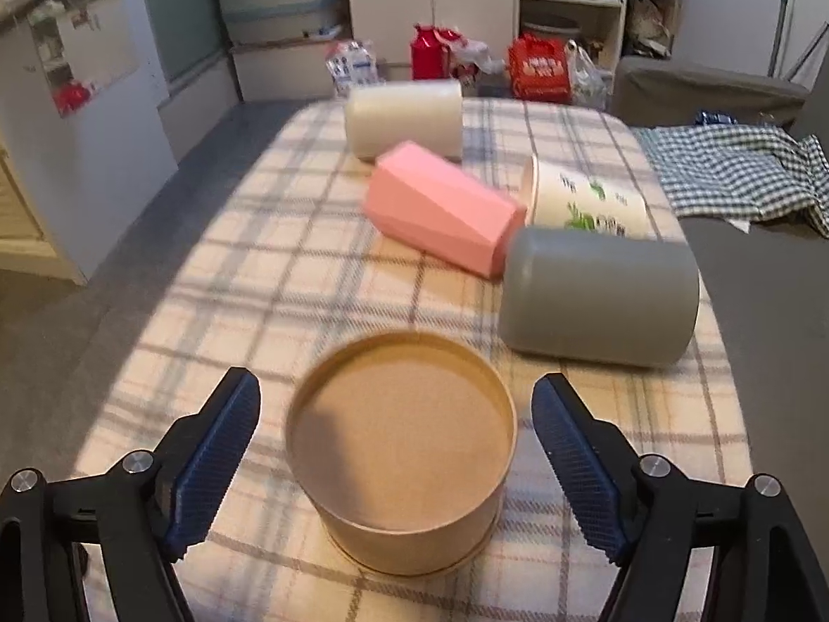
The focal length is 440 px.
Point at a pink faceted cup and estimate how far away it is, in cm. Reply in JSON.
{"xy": [440, 217], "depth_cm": 26.5}
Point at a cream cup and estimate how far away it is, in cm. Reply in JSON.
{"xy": [405, 119], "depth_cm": 34.9}
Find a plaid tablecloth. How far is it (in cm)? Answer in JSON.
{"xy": [271, 267], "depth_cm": 30.3}
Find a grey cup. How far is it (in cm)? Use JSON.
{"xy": [599, 295], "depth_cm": 19.2}
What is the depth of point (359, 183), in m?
0.37
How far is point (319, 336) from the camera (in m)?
0.26
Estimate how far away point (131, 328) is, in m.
0.93
